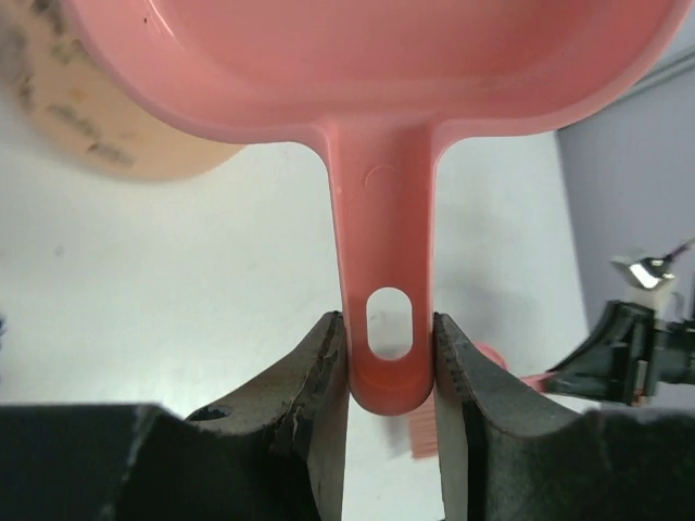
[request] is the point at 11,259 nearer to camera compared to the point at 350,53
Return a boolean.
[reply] false
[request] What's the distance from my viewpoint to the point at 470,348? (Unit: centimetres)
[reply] approx. 10.6 cm
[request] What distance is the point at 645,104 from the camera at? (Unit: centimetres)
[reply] approx. 84.7 cm
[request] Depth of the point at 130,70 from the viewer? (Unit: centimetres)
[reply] approx. 11.1 cm
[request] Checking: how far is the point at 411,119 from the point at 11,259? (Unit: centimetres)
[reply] approx. 36.8 cm
